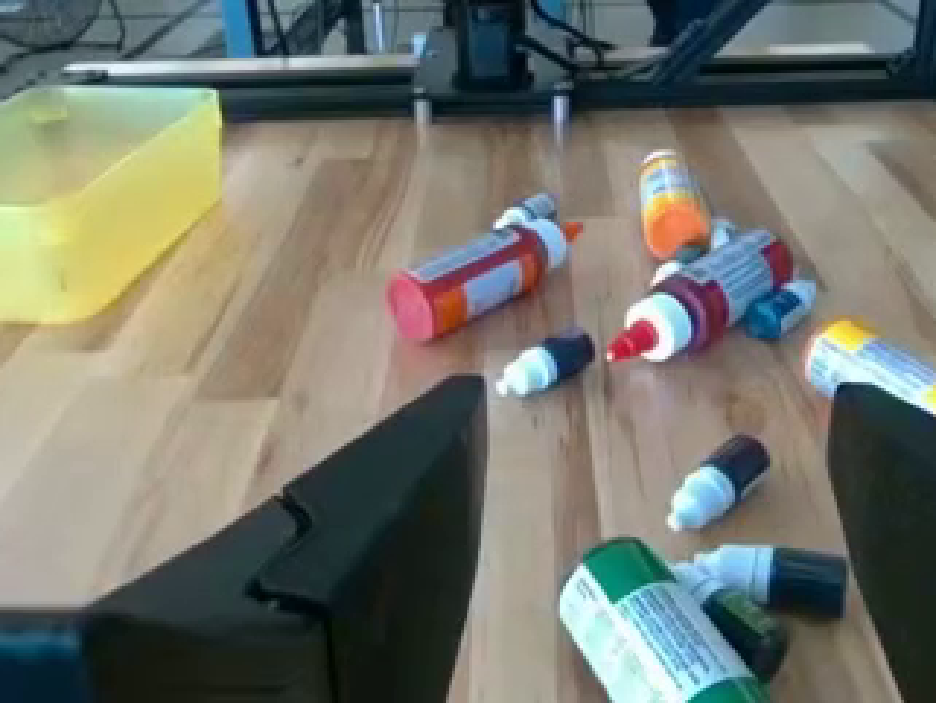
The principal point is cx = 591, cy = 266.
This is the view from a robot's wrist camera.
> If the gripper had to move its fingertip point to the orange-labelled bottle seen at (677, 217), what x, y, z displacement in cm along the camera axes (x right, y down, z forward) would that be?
(3.8, -4.5, 40.5)
